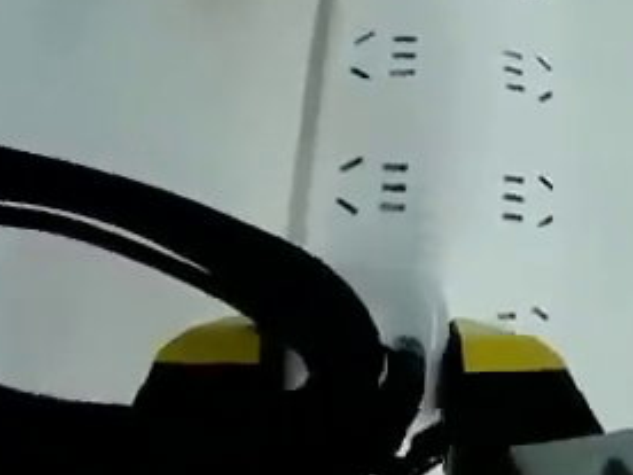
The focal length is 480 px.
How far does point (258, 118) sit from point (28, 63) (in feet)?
0.57

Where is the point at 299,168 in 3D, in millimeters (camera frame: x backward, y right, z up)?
(-273, -10, 39)

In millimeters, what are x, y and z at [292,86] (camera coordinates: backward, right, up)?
(-277, -15, 89)

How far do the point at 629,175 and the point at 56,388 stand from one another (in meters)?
0.39

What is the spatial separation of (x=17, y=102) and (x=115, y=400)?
202mm

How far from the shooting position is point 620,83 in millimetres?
268

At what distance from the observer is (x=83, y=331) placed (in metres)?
0.27

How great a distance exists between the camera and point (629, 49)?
0.27 meters

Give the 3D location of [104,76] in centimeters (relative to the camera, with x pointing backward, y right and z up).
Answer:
(-27.9, -13.8, 9.5)

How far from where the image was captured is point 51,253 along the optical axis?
27.4cm

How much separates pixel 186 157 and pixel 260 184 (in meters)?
0.05

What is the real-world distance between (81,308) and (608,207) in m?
0.33

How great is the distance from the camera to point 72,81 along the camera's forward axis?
27.9cm

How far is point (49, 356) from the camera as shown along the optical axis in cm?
27.0

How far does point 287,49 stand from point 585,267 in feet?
0.74

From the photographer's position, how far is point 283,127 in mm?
276

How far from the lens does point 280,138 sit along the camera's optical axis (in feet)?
0.90

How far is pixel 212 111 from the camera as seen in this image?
278 mm
